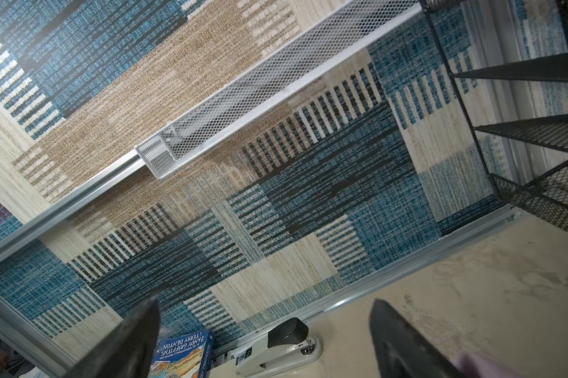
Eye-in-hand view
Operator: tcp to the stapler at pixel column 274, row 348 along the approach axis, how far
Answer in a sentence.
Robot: Looking down the gripper's axis, the fingertips are behind the stapler at pixel column 274, row 348 by 17 cm.
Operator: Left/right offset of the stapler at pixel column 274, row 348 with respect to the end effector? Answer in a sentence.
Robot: The off-center distance of the stapler at pixel column 274, row 348 from the gripper centerline is 2 cm right.
